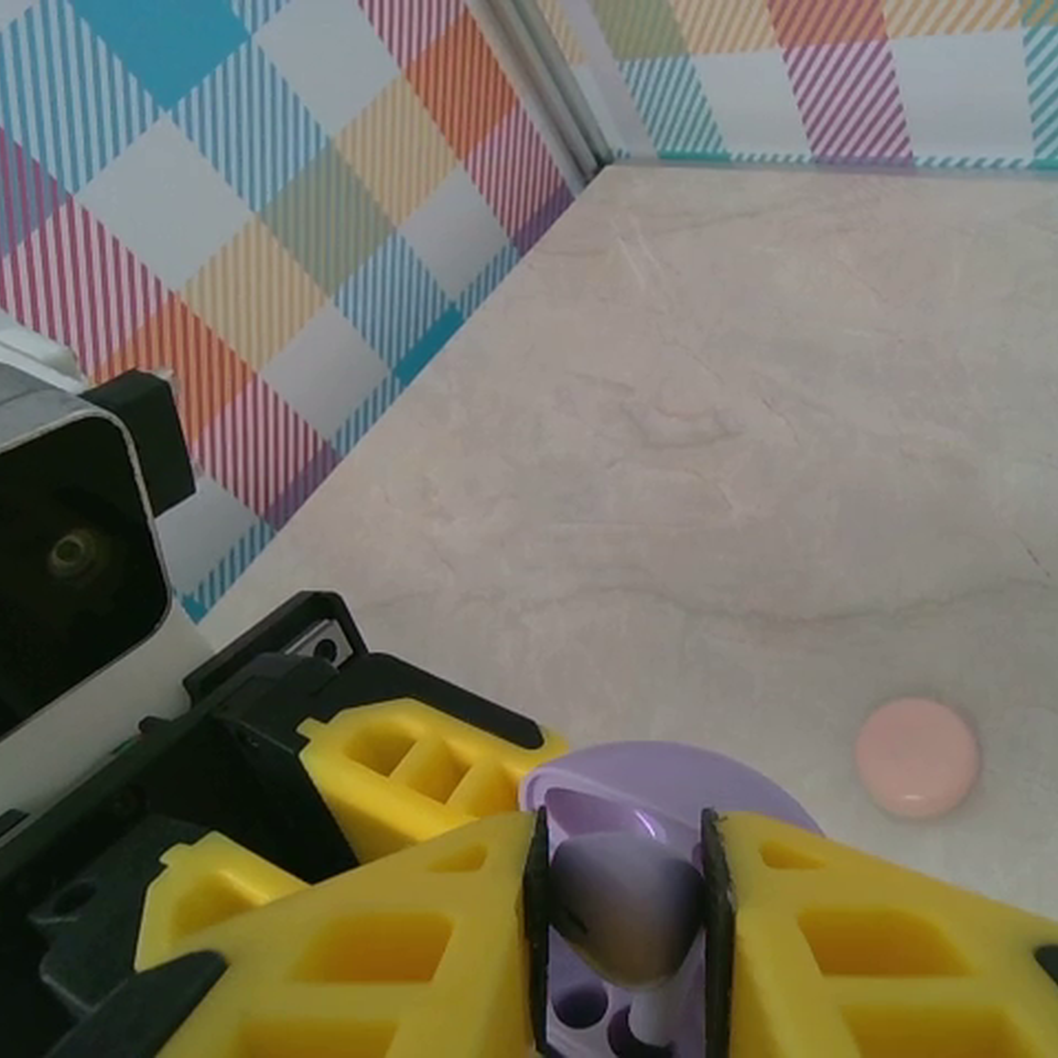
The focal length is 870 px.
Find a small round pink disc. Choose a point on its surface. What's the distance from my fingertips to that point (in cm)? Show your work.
Where the fingertips would meet: at (625, 858), depth ~ 9.3 cm
Small round pink disc: at (918, 750), depth ~ 35.2 cm
Forward = object depth - fingertip depth = 35.2 - 9.3 = 25.9 cm
Right of the fingertips ~ 12.3 cm
Down from the fingertips ~ 5.4 cm
Distance = sqrt(forward**2 + right**2 + down**2) = sqrt(25.9**2 + 12.3**2 + 5.4**2) = 29.2 cm
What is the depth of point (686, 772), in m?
0.110
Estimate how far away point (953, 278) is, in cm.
52.2
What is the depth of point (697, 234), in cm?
67.0
